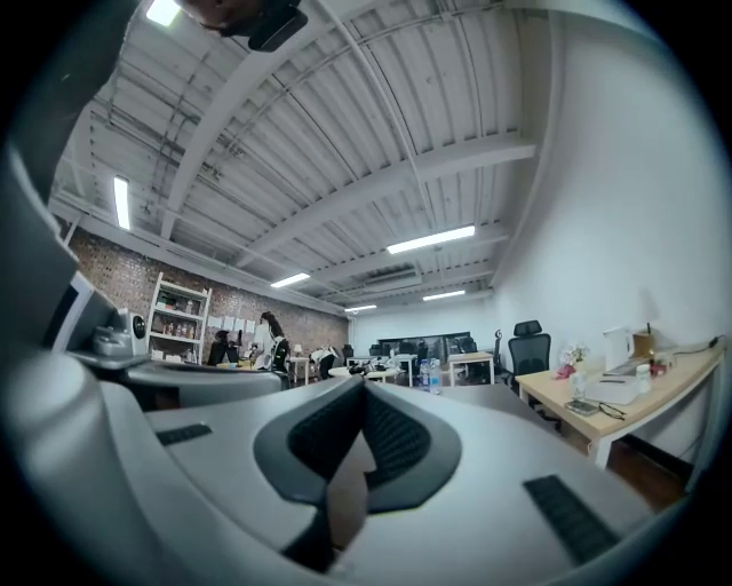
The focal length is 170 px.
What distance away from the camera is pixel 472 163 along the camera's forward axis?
1.322m

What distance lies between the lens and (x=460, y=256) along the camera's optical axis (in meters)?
3.820

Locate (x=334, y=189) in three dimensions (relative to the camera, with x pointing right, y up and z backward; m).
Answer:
(-0.421, 1.352, -2.059)

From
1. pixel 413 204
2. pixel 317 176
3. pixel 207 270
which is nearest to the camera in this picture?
pixel 317 176

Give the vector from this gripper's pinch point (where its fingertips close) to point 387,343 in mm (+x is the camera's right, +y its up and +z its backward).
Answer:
(702, -1702, -5503)

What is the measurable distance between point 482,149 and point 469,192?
893 millimetres

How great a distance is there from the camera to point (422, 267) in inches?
170.45

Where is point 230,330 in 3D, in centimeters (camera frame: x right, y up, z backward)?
(-310.0, -87.8, -328.0)

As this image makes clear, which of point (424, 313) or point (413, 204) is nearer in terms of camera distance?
point (413, 204)

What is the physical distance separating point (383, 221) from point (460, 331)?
3738 millimetres

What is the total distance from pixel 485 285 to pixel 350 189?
453.3 cm

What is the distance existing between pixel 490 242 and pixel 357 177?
2.504 m

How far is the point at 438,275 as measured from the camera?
4.499 metres

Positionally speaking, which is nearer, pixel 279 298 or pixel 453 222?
pixel 453 222

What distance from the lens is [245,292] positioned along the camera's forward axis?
380.0cm

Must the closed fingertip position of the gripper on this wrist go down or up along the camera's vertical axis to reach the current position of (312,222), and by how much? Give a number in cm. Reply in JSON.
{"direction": "up", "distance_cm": 100.2}

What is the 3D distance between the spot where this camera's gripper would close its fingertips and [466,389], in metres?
1.243

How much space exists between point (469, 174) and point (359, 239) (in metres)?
2.085

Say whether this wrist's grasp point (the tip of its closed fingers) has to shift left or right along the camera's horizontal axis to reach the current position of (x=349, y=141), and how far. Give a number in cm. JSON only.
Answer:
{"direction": "left", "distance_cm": 17.1}

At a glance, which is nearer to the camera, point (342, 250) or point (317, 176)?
point (317, 176)

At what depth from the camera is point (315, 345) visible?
547.0cm

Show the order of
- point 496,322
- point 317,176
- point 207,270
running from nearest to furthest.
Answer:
point 317,176 → point 207,270 → point 496,322

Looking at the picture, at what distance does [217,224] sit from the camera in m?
2.354

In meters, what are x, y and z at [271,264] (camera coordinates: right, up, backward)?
(-2.244, 0.634, -3.750)

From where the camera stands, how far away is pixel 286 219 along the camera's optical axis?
2518 millimetres

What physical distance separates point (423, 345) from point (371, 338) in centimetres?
174.1

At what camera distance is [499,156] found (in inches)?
46.57
